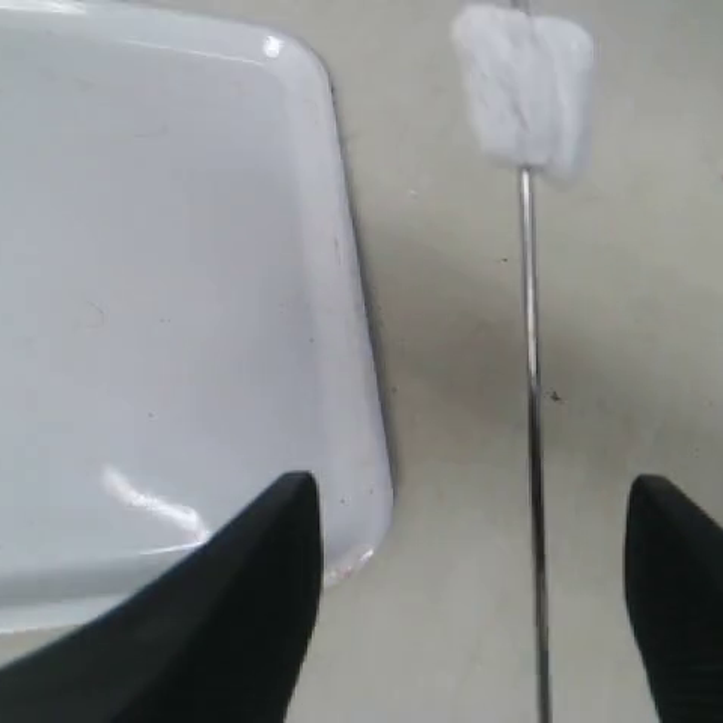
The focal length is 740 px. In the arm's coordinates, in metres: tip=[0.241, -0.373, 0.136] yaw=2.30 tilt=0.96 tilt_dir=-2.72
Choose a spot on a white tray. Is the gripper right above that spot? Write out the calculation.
White tray: at (181, 360)
Spot straight below the gripper: (286, 646)
Error right in the picture: about -0.048 m
Error up in the picture: about 0.091 m
Picture right, in the arm's axes = (cos(yaw), sin(yaw)) = (cos(2.30), sin(2.30)) = (-0.666, 0.746)
Picture up, in the arm's axes = (-sin(yaw), cos(yaw)) = (-0.746, -0.666)
Move = error right * picture right + error up * picture up = -0.048 * (-0.666, 0.746) + 0.091 * (-0.746, -0.666) = (-0.036, -0.096) m
New position = tip + move = (0.241, -0.373) + (-0.036, -0.096) = (0.205, -0.469) m
Length of the move = sqrt((-0.036)^2 + (-0.096)^2) = 0.103 m
Lined up (within 0.02 m)? 0.103 >= 0.02, so no
